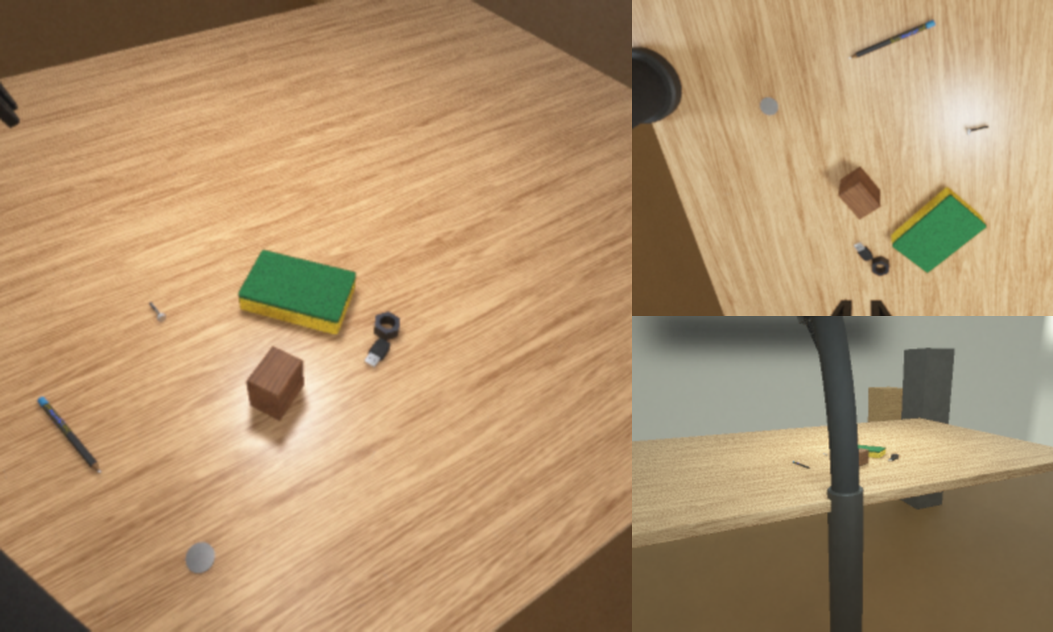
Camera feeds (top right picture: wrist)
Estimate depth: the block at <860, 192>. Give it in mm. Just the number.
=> 455
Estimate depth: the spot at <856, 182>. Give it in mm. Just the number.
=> 453
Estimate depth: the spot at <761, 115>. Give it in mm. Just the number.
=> 471
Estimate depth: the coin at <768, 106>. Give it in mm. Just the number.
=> 463
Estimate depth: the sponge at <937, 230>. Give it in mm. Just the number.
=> 494
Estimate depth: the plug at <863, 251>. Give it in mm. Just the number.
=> 539
